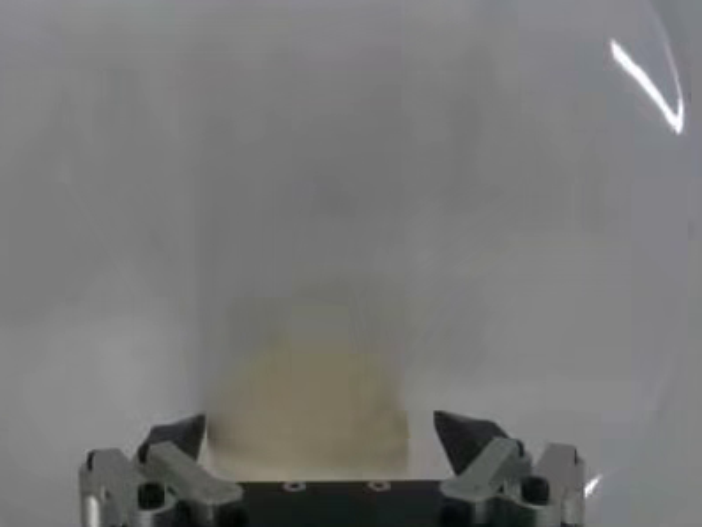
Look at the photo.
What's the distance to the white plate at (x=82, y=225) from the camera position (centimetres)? 20.1 cm
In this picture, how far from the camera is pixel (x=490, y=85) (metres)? 0.249 m
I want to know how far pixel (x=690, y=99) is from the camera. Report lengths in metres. 0.289 m
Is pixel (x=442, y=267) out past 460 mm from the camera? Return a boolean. false
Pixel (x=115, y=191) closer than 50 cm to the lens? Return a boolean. true
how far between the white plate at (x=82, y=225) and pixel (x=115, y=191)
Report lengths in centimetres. 1.7 cm
